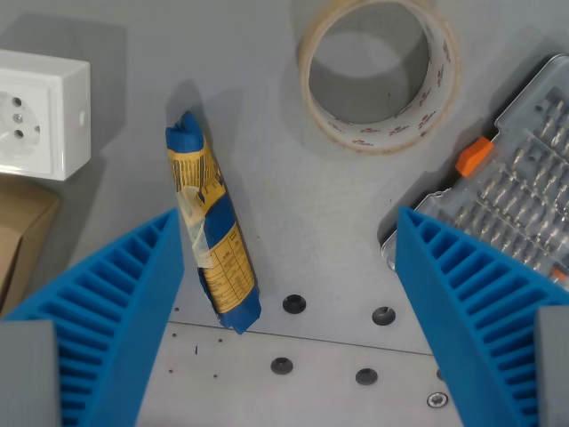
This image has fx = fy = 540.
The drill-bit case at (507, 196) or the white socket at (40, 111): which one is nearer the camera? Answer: the white socket
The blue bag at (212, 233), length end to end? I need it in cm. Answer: approx. 15.2 centimeters
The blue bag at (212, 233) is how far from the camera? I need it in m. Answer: approx. 0.349 meters
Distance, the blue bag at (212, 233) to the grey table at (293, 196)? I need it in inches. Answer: approx. 2.5 inches
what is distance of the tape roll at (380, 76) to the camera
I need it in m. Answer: approx. 0.339 meters
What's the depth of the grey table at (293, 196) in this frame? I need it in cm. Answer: approx. 37.3 centimeters
